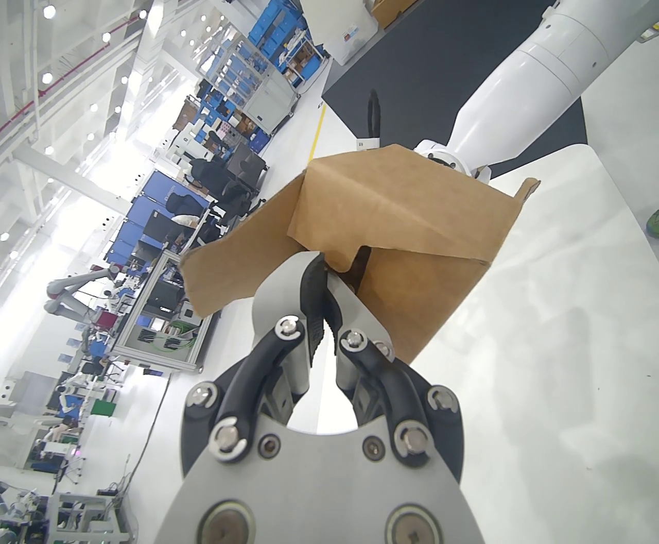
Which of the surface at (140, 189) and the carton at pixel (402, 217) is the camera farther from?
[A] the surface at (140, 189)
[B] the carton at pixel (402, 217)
[A] the surface at (140, 189)
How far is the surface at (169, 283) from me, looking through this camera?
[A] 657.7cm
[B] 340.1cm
[B] 340.1cm
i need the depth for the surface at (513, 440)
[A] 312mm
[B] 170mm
[A] 312mm
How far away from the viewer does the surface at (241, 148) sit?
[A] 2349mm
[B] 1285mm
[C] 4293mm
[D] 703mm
[C] 4293mm
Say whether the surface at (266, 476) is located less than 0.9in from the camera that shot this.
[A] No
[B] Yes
[A] No
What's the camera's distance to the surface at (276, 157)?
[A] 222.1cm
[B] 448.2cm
[B] 448.2cm
